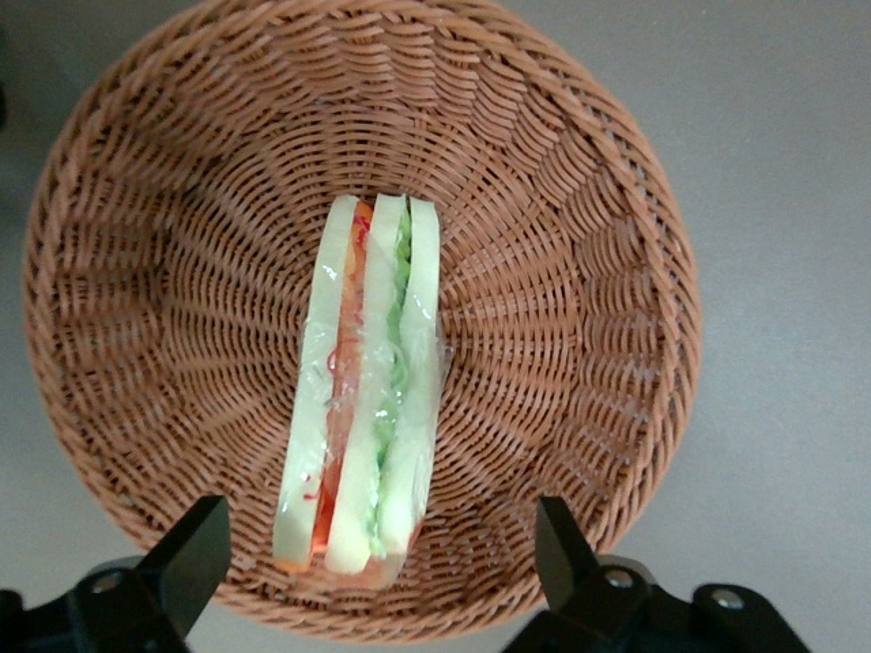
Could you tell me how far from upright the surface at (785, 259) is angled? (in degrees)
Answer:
90
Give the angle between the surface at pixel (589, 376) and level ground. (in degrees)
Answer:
61
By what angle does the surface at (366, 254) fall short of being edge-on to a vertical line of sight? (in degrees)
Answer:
45
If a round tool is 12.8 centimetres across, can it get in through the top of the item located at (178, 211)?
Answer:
Yes
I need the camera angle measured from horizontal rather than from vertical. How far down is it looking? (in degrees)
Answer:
78
